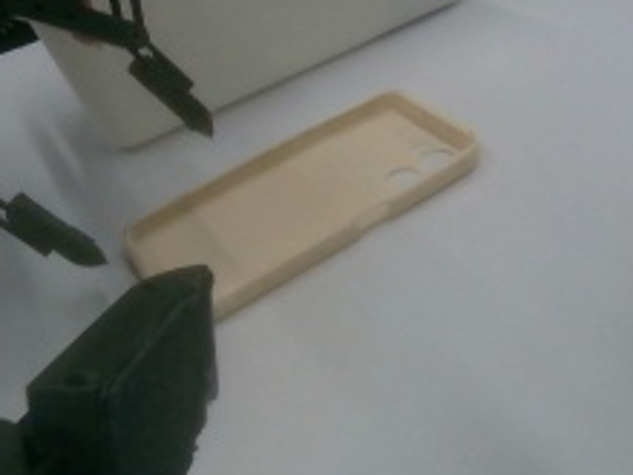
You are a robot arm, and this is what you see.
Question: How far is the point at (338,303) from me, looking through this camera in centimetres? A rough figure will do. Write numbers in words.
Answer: Twenty-six centimetres.

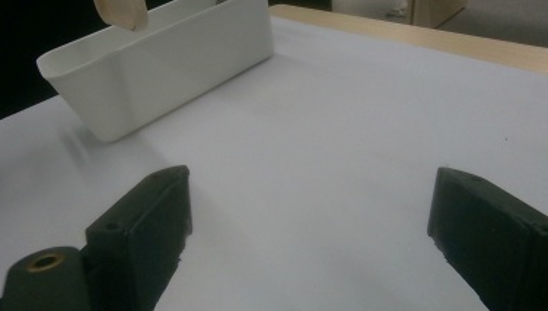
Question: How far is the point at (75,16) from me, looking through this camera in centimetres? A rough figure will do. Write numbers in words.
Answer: Sixty-five centimetres.

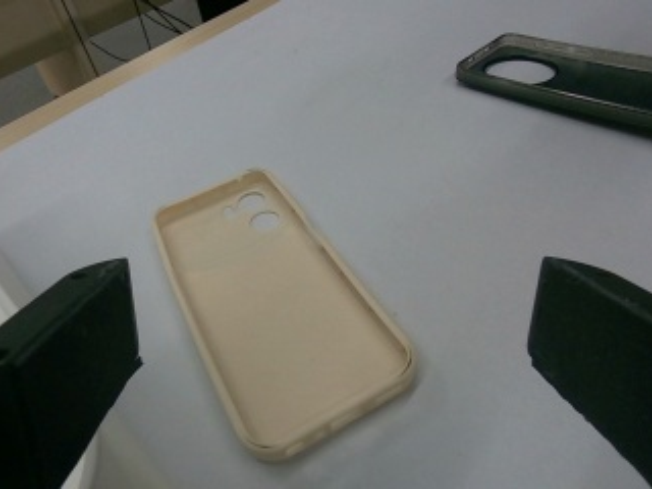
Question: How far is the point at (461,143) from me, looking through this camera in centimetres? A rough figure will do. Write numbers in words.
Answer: Thirty-one centimetres.

